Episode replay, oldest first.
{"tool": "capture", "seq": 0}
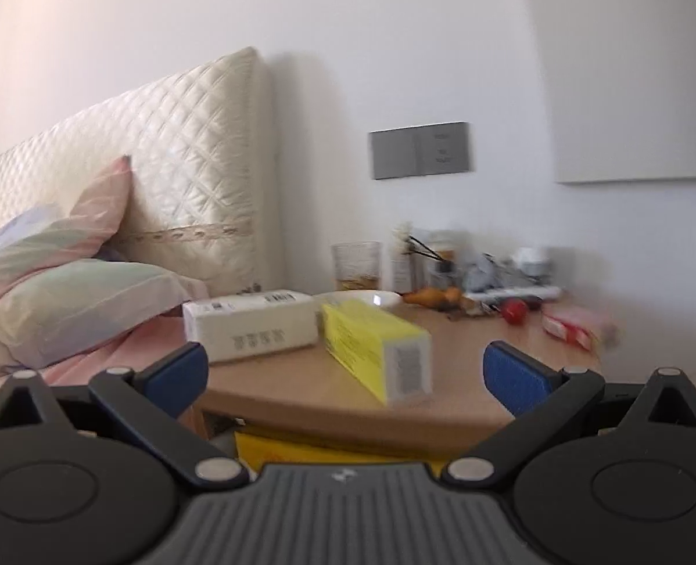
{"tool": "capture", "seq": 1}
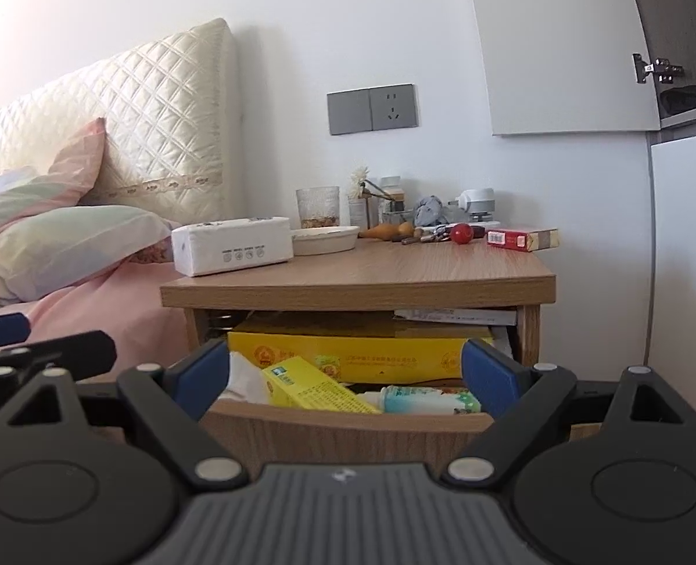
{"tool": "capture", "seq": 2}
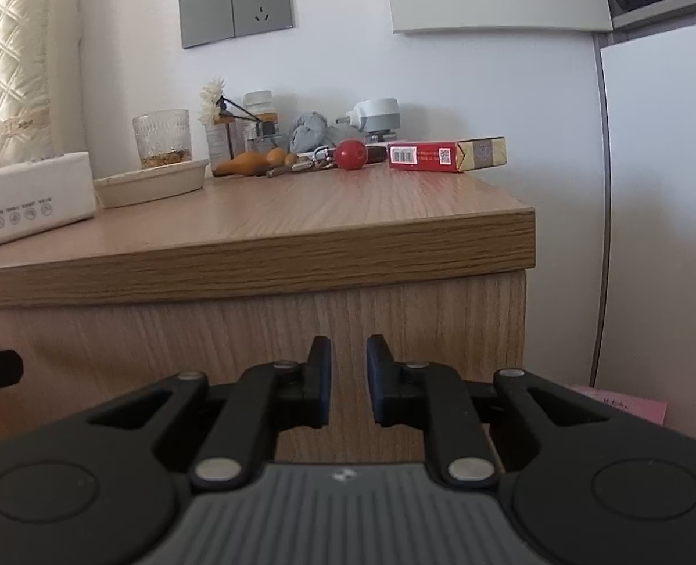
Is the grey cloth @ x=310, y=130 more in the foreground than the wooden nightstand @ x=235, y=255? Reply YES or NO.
NO
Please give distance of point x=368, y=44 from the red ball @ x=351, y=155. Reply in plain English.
272 mm or so.
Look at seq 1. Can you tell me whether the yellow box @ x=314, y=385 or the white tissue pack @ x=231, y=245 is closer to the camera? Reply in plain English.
It's the yellow box.
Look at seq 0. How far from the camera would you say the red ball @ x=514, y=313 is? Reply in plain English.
It's about 478 mm away.
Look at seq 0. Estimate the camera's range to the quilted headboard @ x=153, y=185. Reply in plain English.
That's 760 mm.
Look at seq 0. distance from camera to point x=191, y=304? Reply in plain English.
458 mm, roughly.
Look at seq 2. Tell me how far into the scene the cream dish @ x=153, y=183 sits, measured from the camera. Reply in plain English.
368 mm from the camera.
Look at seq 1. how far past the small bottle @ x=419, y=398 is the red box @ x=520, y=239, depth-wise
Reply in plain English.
Around 91 mm deeper.
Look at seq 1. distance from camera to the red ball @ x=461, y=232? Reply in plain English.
574 mm, roughly.
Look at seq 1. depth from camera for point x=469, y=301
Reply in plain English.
Around 358 mm.
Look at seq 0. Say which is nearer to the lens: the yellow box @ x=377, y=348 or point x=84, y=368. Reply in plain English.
The yellow box @ x=377, y=348, by the look of it.
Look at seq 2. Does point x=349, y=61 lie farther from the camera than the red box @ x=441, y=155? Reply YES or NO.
YES
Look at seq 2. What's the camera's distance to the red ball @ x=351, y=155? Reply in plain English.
Looks like 379 mm.
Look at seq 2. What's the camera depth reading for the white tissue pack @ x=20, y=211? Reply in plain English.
261 mm.
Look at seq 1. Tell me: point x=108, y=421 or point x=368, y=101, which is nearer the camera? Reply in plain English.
Pretty sure it's point x=108, y=421.
